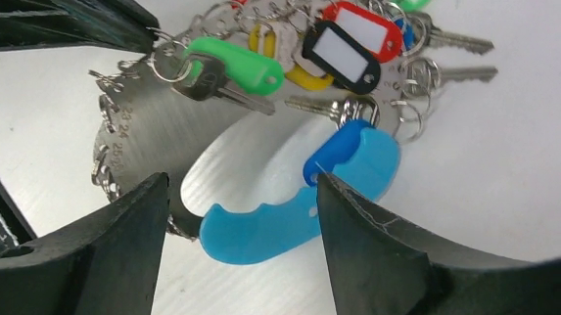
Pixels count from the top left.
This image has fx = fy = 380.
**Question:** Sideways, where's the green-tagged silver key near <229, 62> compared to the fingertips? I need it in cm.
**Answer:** Left: 0.6 cm

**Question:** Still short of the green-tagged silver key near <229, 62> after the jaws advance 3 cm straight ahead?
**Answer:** Yes

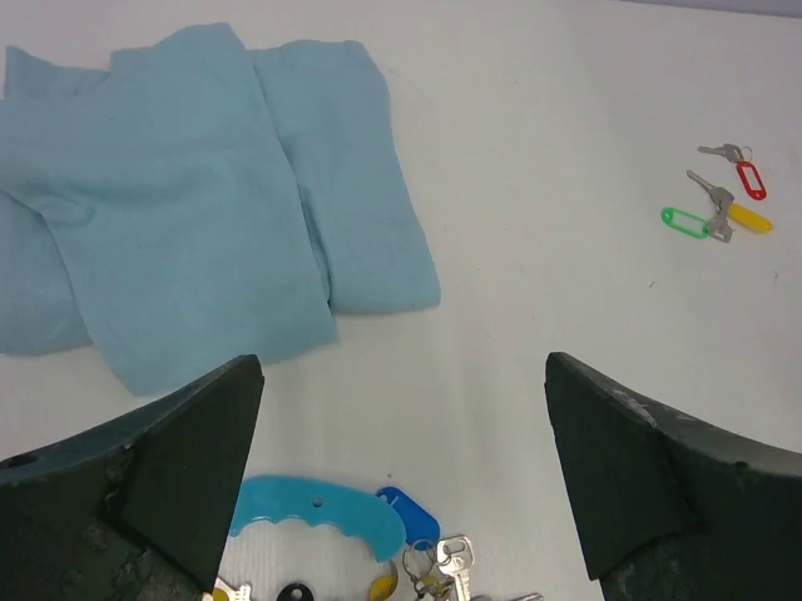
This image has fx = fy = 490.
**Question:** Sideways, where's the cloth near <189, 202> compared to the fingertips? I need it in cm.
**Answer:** Left: 13.8 cm

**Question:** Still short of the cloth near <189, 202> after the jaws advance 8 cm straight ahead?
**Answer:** Yes

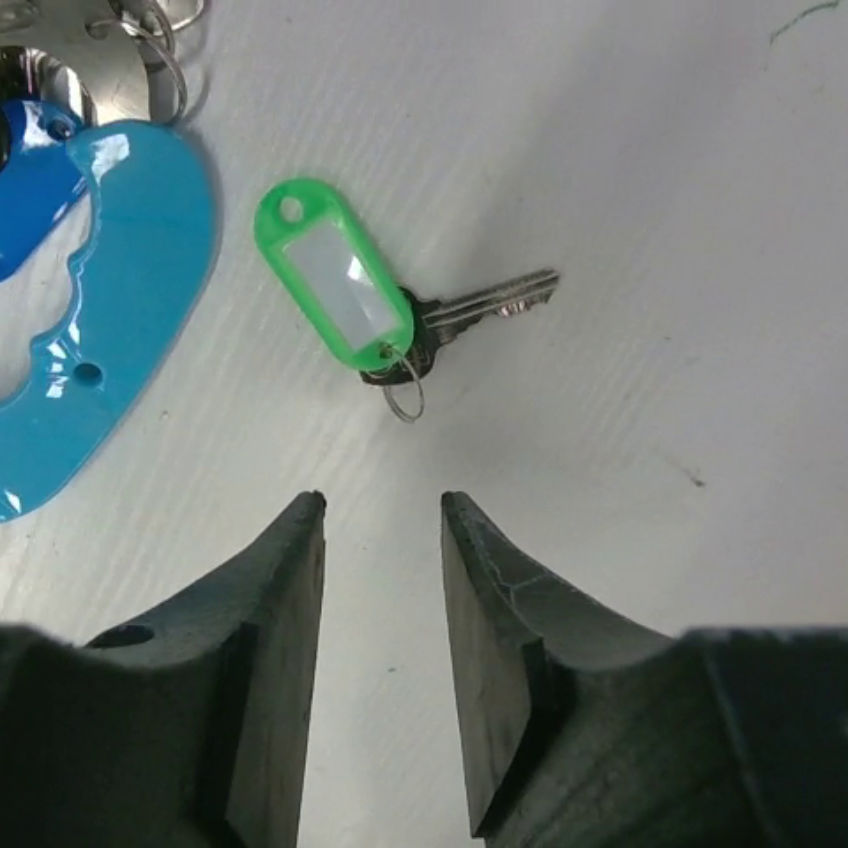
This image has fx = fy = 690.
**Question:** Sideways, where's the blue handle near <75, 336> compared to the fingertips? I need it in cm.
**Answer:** Left: 7.2 cm

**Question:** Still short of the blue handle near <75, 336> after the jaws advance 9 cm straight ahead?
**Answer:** No

